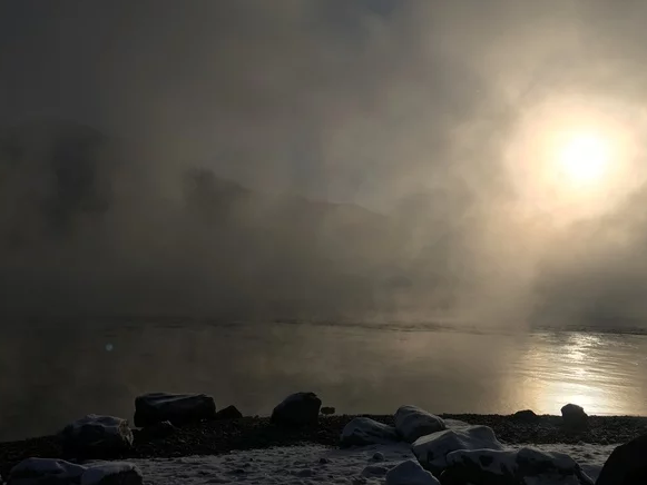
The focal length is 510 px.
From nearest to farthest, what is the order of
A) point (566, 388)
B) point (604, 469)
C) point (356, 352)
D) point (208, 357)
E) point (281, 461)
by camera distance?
point (604, 469), point (281, 461), point (566, 388), point (208, 357), point (356, 352)

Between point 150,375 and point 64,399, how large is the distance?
6.68 m

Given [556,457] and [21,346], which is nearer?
[556,457]

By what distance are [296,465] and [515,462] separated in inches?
189

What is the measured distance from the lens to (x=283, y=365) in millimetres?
34625

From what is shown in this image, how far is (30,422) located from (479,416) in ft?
51.1

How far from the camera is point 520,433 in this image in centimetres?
1390

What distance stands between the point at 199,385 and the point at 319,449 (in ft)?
51.3

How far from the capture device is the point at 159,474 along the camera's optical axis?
9.44 meters

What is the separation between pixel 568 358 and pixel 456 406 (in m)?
28.1

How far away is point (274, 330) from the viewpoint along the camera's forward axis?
70179 mm

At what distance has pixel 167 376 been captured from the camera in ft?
92.6

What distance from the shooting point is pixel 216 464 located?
10148 millimetres

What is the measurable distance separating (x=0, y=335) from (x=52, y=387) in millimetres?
38090

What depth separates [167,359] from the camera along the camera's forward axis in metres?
35.3

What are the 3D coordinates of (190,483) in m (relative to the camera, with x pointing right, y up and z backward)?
(-2.29, -4.18, -8.84)

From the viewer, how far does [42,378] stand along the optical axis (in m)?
27.1

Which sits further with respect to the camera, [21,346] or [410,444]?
[21,346]

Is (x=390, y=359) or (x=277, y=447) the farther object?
(x=390, y=359)

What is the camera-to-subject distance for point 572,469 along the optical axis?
6694mm

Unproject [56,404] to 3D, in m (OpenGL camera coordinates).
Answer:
(-10.82, -6.59, -21.03)

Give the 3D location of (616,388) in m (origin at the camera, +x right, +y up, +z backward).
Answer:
(16.53, -8.29, -28.12)

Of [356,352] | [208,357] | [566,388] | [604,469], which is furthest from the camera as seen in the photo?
[356,352]
